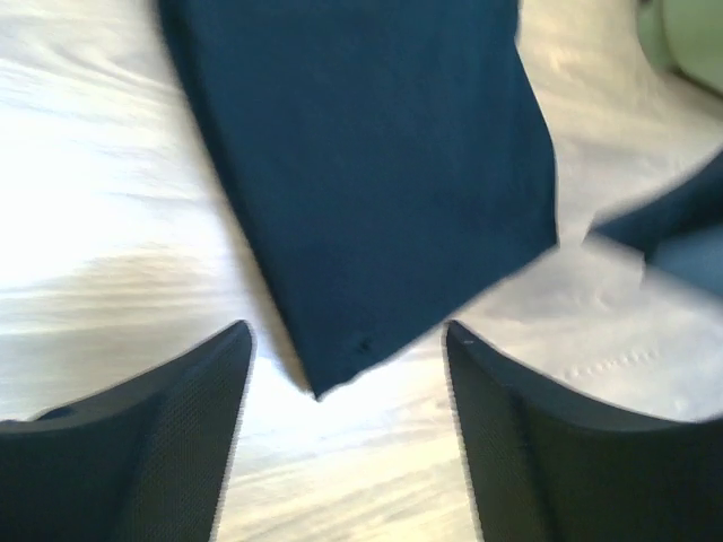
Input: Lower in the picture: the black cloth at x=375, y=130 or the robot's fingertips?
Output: the robot's fingertips
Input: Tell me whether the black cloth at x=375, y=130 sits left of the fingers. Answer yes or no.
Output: no
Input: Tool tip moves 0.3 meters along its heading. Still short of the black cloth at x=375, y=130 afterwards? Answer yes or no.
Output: no
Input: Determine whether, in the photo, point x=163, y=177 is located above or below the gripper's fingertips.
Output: above
